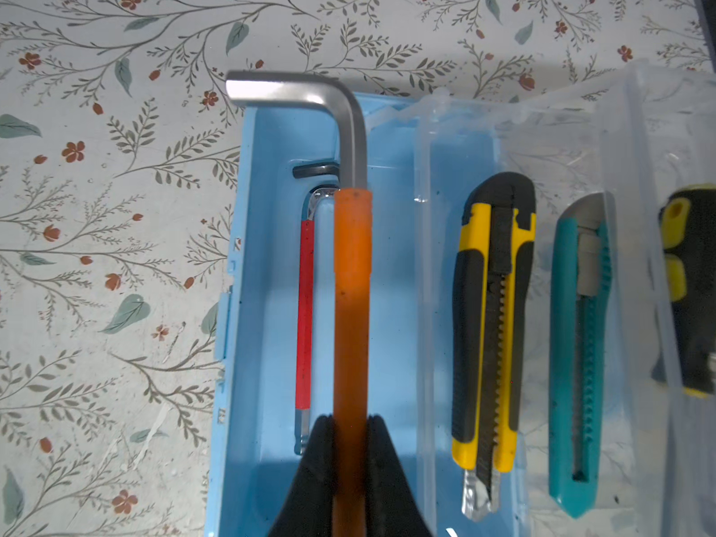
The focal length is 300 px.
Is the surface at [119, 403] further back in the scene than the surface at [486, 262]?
Yes
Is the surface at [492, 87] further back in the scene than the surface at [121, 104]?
Yes
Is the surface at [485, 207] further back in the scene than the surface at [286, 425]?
No
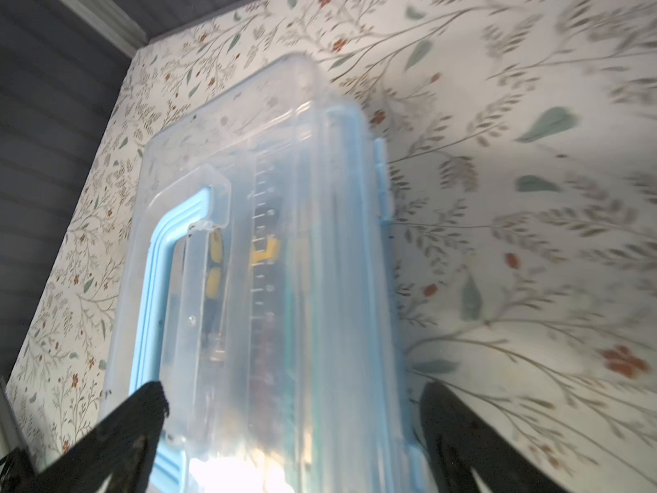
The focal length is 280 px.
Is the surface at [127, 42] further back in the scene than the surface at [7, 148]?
Yes
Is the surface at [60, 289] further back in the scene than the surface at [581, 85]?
Yes
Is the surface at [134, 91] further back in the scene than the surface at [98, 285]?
Yes
